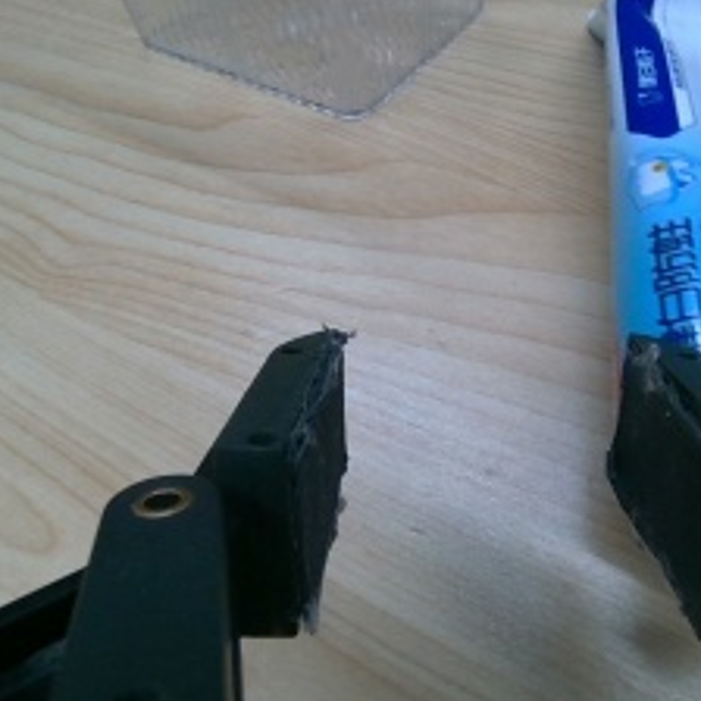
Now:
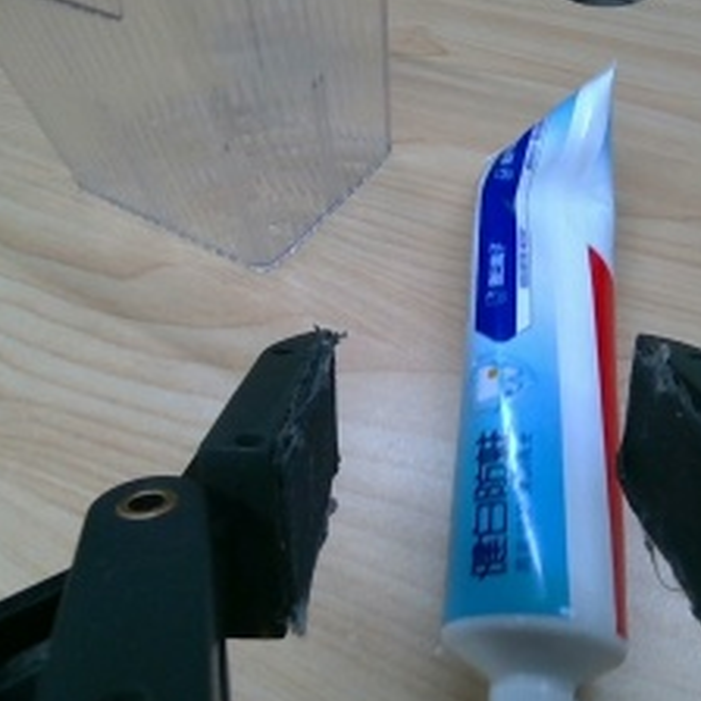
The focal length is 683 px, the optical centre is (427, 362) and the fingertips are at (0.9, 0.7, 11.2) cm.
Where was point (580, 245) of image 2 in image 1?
out of view
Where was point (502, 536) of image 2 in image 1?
[698, 322]
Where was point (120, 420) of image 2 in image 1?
[208, 262]
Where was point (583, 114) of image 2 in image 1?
out of view
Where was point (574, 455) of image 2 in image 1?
out of view
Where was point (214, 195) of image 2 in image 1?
[293, 50]
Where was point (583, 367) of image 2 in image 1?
out of view
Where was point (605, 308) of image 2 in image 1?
out of view
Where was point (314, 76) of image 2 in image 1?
out of view
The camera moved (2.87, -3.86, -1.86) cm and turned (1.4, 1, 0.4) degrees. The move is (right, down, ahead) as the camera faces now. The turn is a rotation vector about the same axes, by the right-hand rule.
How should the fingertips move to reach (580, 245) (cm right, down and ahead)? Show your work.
Match in image 1: out of view, so can't triangulate
Depth: about 19.1 cm
Right of the camera = (x - centre x) * depth / focal length = (580 - 427) * 19.1 / 683 = 4.3 cm
Down from the camera = (y - centre y) * depth / focal length = (245 - 362) * 19.1 / 683 = -3.3 cm
From the fingertips = (right, down, depth) - fingertips = (4.3, -3.3, 19.1) - (0.9, 0.7, 11.2) = (3.4, -4.0, 7.9) cm
Would the fingertips close on that exact spot? no
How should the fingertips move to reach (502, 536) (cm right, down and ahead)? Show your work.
Match in image 1: (698, 322)
Lens distortion: small
With the camera's turn undone = (698, 322) rotated by (-1.4, -1, -0.4) degrees = (684, 337)
Parallax in y = 337 - 536 = -199 px
Pixels from centre = 337 - 362 = -25 px
Depth = (focal length * move down - pixels from centre * move ahead) / parallax = (683 * (-3.86) - (-25) * (-1.86)) / (-199) = (-2636.38 - 46.5) / (-199) = -2682.88 / (-199) = 13.5 cm
Right of the camera = (x - centre x) * depth / focal length = (502 - 427) * 13.5 / 683 = 1.5 cm
Down from the camera = (y - centre y) * depth / focal length = (536 - 362) * 13.5 / 683 = 3.4 cm
From the fingertips = (right, down, depth) - fingertips = (1.5, 3.4, 13.5) - (0.9, 0.7, 11.2) = (0.6, 2.7, 2.3) cm
Would the fingertips close on that exact spot? no
